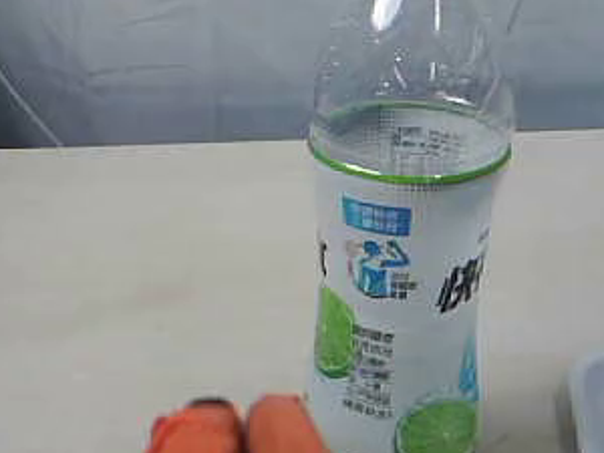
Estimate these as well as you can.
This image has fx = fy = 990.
Can you tell how far the spot at pixel (476,441) is from the camera? Answer: 42.3 cm
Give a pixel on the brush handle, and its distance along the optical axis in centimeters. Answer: I can't spot any brush handle.
Measure the bottle at (405,206) to the spot at pixel (226,53), straight line. Answer: 46.7 cm
Give me the depth of the spot at pixel (47,407). Answer: 44.7 cm
